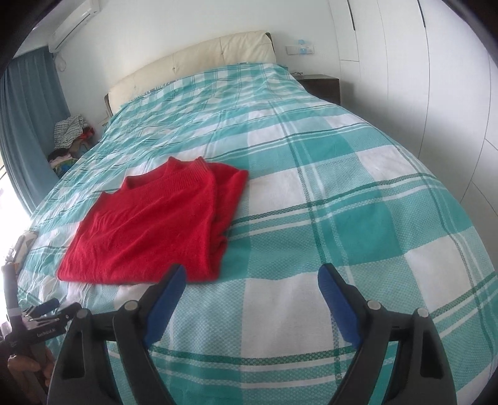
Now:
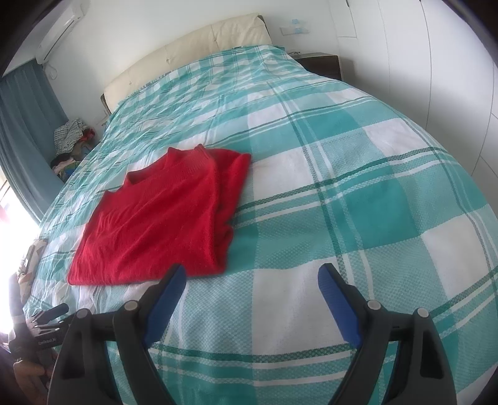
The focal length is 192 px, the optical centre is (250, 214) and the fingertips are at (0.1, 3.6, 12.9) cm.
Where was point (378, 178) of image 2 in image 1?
[367, 201]
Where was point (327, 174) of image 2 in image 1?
[319, 195]
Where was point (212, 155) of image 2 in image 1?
[211, 169]
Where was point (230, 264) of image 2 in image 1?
[223, 272]
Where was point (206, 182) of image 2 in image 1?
[204, 194]
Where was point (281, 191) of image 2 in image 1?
[275, 208]
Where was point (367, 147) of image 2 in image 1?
[358, 171]
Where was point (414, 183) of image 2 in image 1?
[400, 206]
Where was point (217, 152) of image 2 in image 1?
[216, 166]
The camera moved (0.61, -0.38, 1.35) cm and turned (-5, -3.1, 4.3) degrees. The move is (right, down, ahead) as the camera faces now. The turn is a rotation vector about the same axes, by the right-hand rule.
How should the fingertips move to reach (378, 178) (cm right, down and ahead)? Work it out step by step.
Match in image 1: (367, 201)
Lens distortion: too large to triangulate
Estimated depth: about 17.7 cm
Right of the camera: about 14.2 cm
Down from the camera: about -4.0 cm
Offset = (right, down, depth) - fingertips = (14.2, -4.0, 17.7) - (0.1, 3.6, 12.9) = (14.1, -7.6, 4.8) cm
Between the fingers? no
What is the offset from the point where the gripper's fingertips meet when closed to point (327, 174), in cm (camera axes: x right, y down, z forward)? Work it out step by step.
Match in image 1: (319, 195)
Lens distortion: small
With the camera's turn undone = (319, 195) rotated by (5, 3.1, -4.3) degrees = (330, 172)
Parallax in x = 330 - 327 = 3 px, too small to triangulate
Estimated depth: about 21.1 cm
Right of the camera: about 9.1 cm
Down from the camera: about -4.7 cm
Offset = (right, down, depth) - fingertips = (9.1, -4.7, 21.1) - (0.1, 3.6, 12.9) = (9.0, -8.3, 8.2) cm
Between the fingers? no
